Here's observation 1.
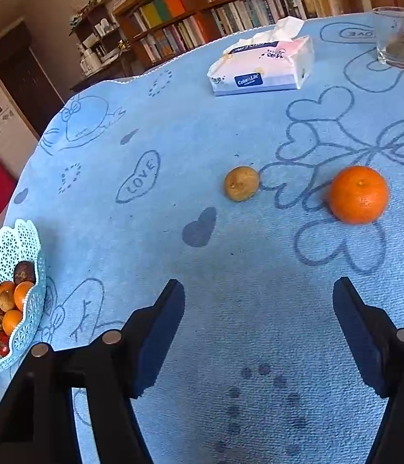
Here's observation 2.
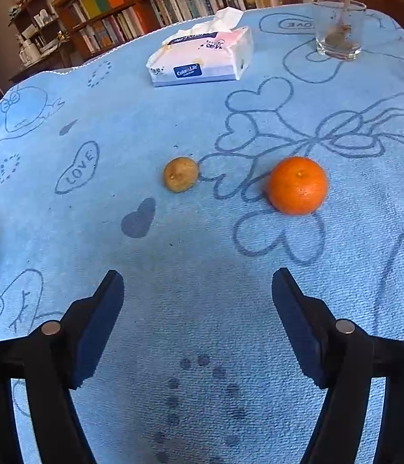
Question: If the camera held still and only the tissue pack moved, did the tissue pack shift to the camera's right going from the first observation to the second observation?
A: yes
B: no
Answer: B

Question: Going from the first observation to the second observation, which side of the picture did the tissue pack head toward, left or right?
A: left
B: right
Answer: A

